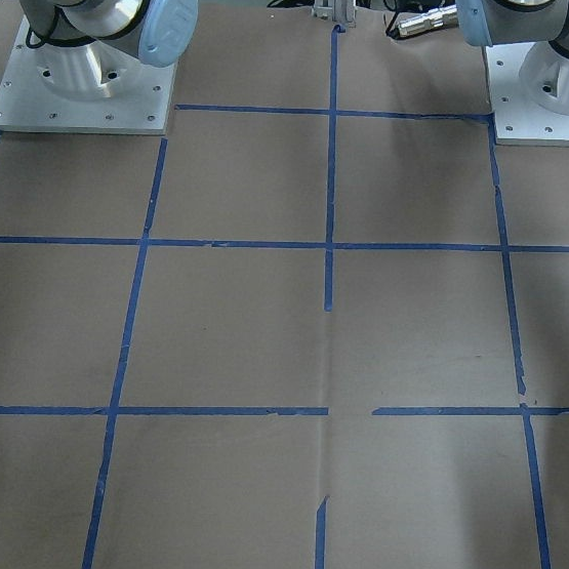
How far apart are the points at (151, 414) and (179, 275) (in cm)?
19.6
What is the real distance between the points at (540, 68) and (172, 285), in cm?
62.5
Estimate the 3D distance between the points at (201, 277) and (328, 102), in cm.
35.5
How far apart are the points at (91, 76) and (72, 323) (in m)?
0.39
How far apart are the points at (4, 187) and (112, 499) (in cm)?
48.7
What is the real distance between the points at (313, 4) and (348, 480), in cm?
78.4
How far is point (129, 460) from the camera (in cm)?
81.2
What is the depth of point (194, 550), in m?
0.77
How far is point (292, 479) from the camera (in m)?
0.81
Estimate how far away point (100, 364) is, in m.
0.87
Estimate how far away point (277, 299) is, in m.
0.93
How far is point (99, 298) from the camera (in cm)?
91.3
